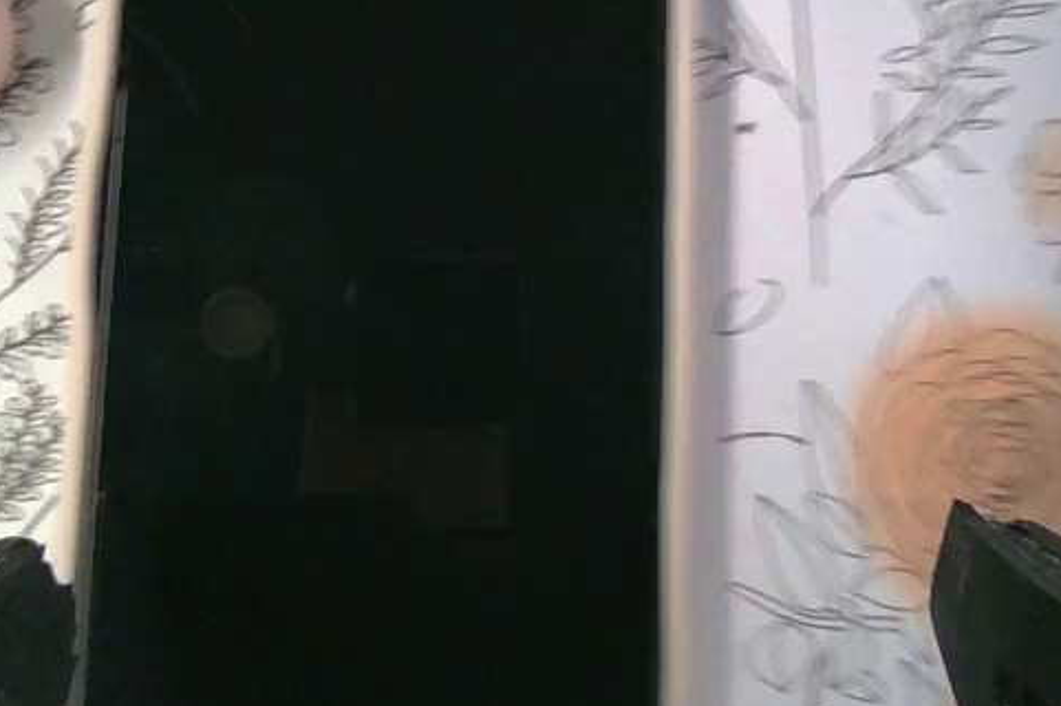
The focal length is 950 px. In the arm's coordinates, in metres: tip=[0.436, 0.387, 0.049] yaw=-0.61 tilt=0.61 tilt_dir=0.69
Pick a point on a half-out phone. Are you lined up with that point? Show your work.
Half-out phone: at (358, 543)
Where the gripper would land, going straight down: (484, 540)
Error right in the picture ~ -0.016 m
Error up in the picture ~ 0.000 m
Picture right, in the arm's axes = (cos(yaw), sin(yaw)) = (cos(-0.61), sin(-0.61)) = (0.820, -0.573)
Picture up, in the arm's axes = (-sin(yaw), cos(yaw)) = (0.573, 0.820)
Move = error right * picture right + error up * picture up = -0.016 * (0.820, -0.573) + 0.000 * (0.573, 0.820) = (-0.013, 0.009) m
Goal = tip + move = (0.436, 0.387) + (-0.013, 0.009) = (0.423, 0.396) m
Distance to move = sqrt((-0.013)**2 + 0.009**2) = 0.016 m
Lined up (within 0.02 m)? 0.016 < 0.02, so yes
